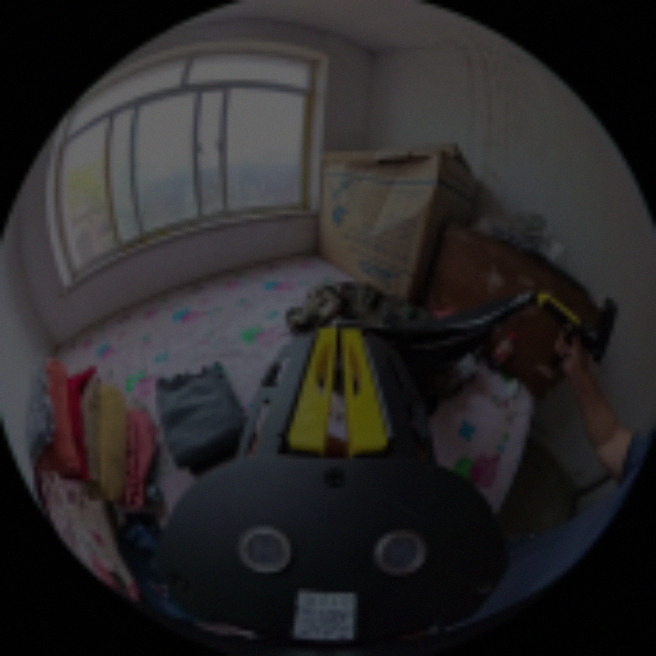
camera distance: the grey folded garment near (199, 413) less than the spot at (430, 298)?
yep

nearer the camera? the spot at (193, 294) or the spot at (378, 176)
spot at (378, 176)

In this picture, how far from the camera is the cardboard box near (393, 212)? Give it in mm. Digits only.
1102

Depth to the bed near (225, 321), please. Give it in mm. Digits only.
1145

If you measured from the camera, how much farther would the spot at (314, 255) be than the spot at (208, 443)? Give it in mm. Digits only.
1645

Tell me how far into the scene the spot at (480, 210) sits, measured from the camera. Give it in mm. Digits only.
1051

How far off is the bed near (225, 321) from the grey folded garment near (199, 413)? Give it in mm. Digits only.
748

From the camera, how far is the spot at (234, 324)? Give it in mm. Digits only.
1129

